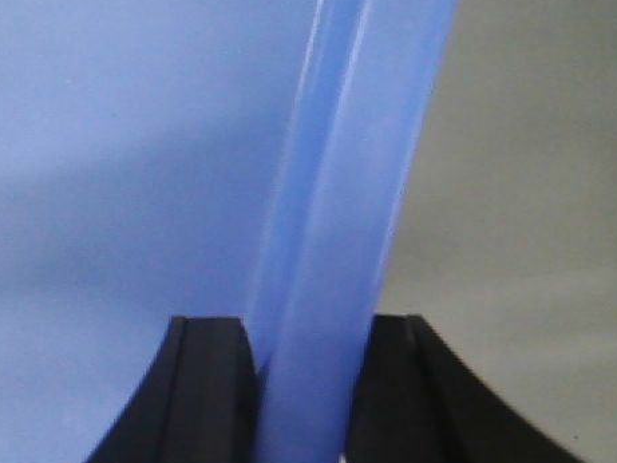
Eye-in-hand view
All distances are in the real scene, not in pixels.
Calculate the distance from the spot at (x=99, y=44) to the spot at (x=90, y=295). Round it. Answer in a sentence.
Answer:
In the real scene, the spot at (x=99, y=44) and the spot at (x=90, y=295) are separated by 7cm, point to point.
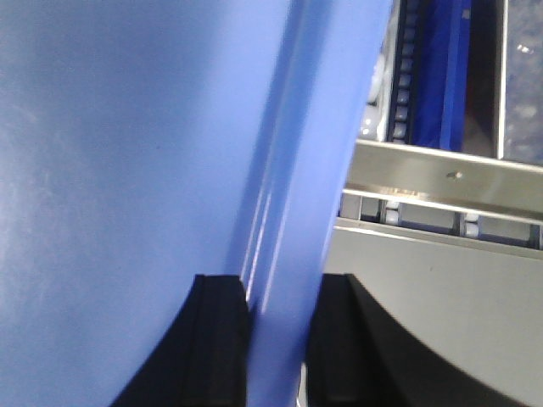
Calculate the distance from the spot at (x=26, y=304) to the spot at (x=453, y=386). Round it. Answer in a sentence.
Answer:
In the real scene, the spot at (x=26, y=304) and the spot at (x=453, y=386) are separated by 15cm, point to point.
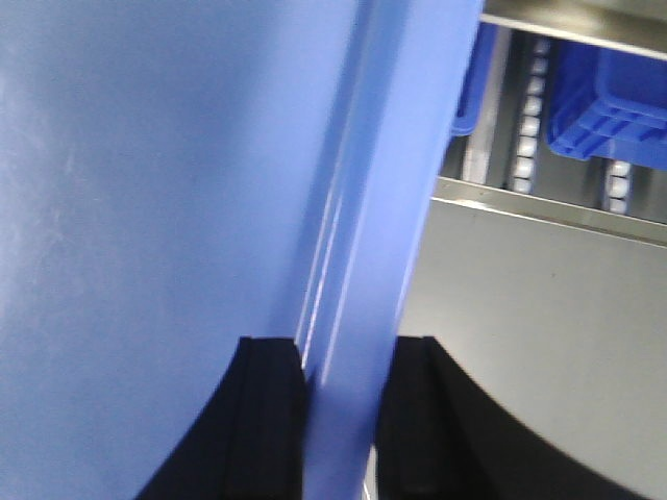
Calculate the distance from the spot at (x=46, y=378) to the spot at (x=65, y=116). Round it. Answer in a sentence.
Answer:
In the real scene, the spot at (x=46, y=378) and the spot at (x=65, y=116) are separated by 9cm, point to point.
